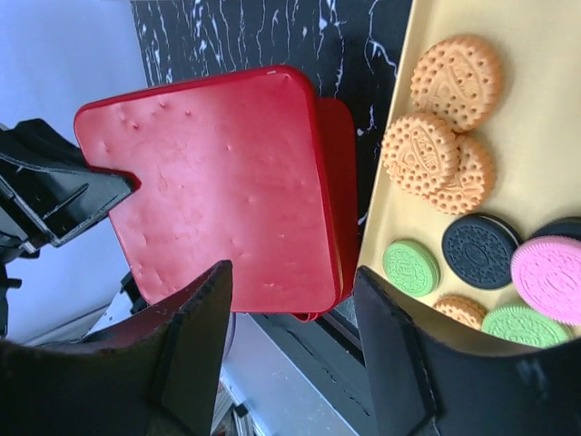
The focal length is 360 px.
the orange cookie @ 457,81 aperture needed (centimetres) = 4.7
nearer of the red lid and the pink cookie @ 546,268 = pink cookie
